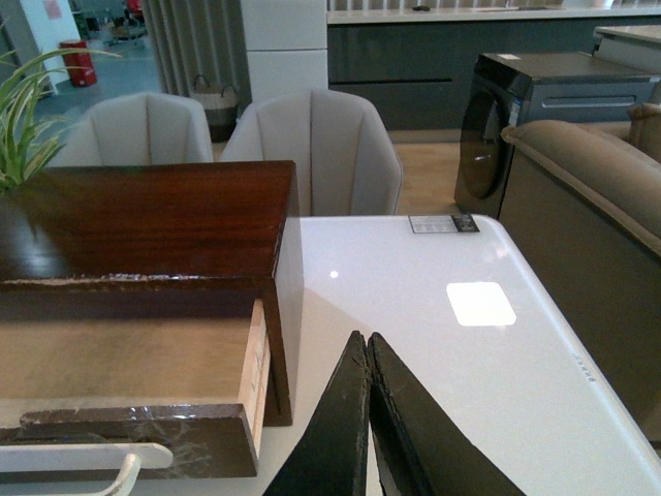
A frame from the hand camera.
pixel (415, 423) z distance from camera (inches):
2.7
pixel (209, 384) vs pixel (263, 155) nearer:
pixel (209, 384)
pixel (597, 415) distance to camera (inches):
19.5
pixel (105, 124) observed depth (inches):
43.9
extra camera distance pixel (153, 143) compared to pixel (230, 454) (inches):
35.1
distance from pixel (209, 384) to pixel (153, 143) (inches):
39.4
